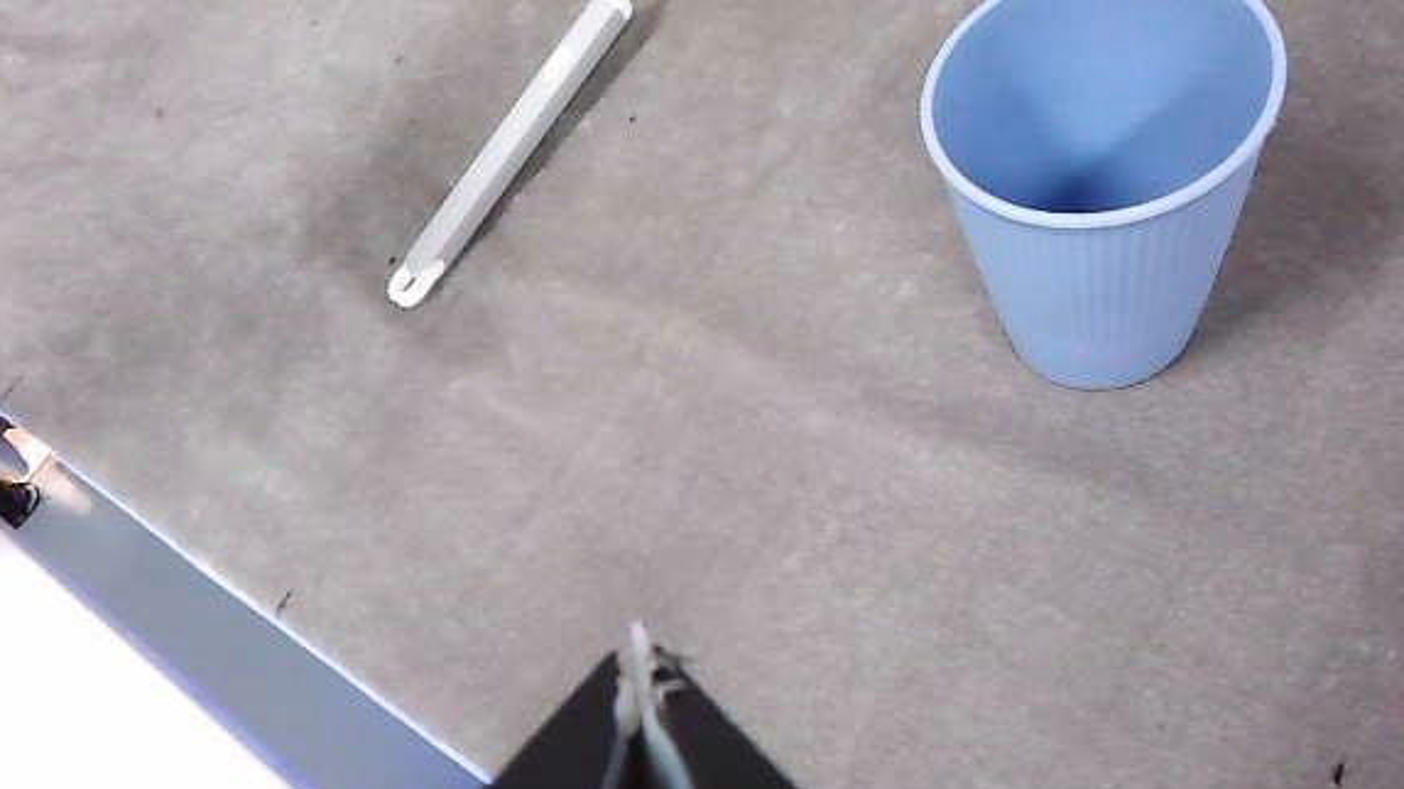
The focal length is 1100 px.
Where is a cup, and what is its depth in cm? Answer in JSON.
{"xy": [1101, 104], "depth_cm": 32.0}
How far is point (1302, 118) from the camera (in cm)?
36.2
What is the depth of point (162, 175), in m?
0.557
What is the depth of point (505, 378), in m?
0.431
